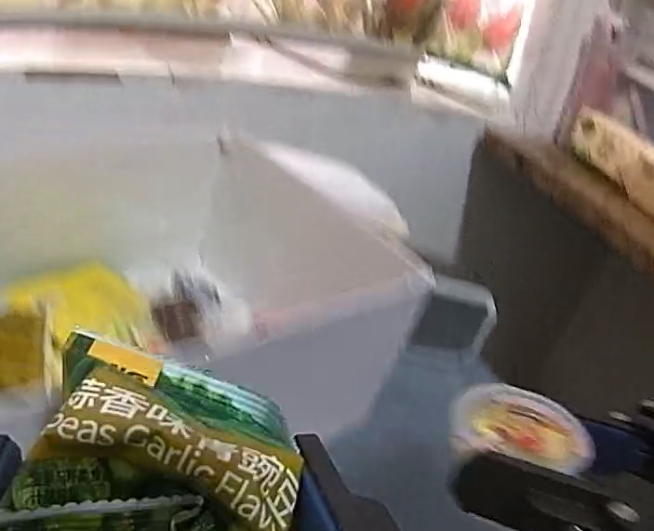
- distance from camera to the jelly cup at column 518, row 422 (cm): 16.9
- the green pea snack packet at column 165, row 473 / the jelly cup at column 518, row 422 distance (cm): 11.7
- the green pea snack packet at column 165, row 473 range from camera (cm): 9.5
- lens-to-open white box at column 360, row 362 distance (cm): 31.7
- the spot at pixel column 545, row 461 depth value (cm): 15.9
